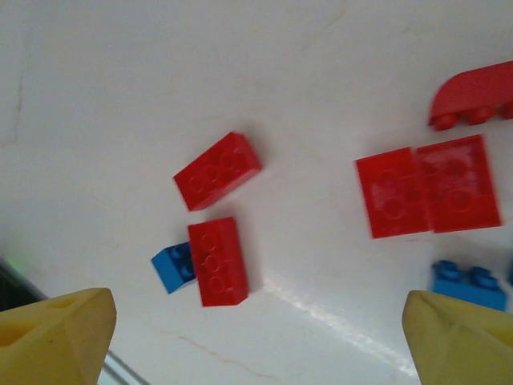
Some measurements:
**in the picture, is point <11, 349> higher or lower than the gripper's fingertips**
Lower

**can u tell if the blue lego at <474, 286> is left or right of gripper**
Right

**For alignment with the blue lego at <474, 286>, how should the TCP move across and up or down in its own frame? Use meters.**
0.109 meters right and 0.040 meters down

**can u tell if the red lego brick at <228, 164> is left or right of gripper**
Left

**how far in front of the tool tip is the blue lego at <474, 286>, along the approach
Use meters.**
Approx. 0.051 meters

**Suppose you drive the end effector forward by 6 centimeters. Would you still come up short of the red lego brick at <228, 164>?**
Yes

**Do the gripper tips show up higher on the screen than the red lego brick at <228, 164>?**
No

